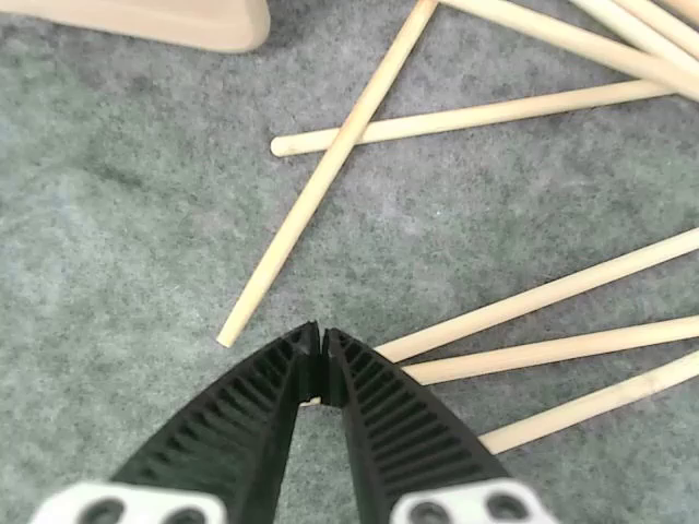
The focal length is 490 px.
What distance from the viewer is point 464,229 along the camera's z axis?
14.6 centimetres

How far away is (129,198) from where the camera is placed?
0.476 ft

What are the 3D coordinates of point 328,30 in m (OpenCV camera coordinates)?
(-0.005, -0.070, 0.154)

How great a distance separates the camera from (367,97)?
147mm

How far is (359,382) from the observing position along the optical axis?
11.0 cm

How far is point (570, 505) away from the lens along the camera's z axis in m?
0.14

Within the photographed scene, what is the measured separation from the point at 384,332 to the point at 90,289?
0.09 meters

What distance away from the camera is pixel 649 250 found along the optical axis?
14.4 centimetres

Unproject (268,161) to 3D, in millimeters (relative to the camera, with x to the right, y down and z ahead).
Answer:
(-23, -29, 148)

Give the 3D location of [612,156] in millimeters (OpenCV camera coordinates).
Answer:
(81, -30, 150)

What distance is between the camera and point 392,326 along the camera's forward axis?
14.2 centimetres

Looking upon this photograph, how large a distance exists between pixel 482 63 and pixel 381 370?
0.10 metres

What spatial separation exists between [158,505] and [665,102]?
17.2 cm

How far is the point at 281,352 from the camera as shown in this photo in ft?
0.38

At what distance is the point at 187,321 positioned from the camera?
141 mm

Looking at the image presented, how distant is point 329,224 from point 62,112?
85mm

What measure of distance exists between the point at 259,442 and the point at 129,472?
0.070 feet

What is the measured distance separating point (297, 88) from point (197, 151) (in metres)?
0.04
